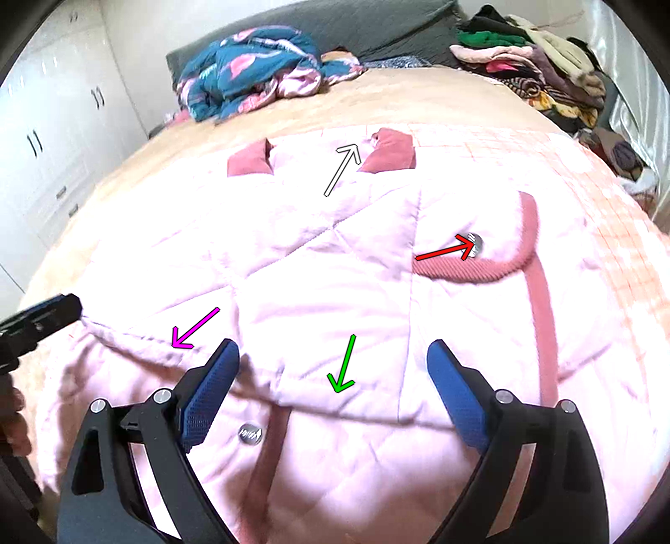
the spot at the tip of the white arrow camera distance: 29.4 centimeters
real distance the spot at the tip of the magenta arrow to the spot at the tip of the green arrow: 8.8 centimeters
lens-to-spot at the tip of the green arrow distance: 10.3 centimeters
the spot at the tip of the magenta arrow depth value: 11.4 centimeters
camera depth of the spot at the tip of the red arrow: 12.2 centimeters
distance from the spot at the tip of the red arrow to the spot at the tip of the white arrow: 23.0 centimeters
